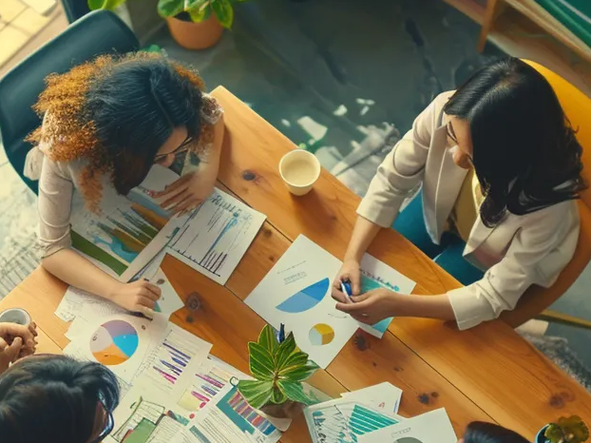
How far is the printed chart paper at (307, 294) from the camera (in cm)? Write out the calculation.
Opposite edges: (272, 266), (353, 334)
Actual span ≈ 24.1 cm
Span in pixels = √((353 − 272)² + (334 − 266)²) = 106 px
Focal length ≈ 920 px
Distance = focal length × actual span / span in pixels = 920 × 24.1 / 106 = 209.2 cm
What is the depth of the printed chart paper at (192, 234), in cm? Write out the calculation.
Opposite edges: (136, 188), (246, 251)
Actual span ≈ 30.0 cm
Span in pixels = √((246 − 136)² + (251 − 188)²) = 127 px
Distance = focal length × actual span / span in pixels = 920 × 30.0 / 127 = 217.3 cm
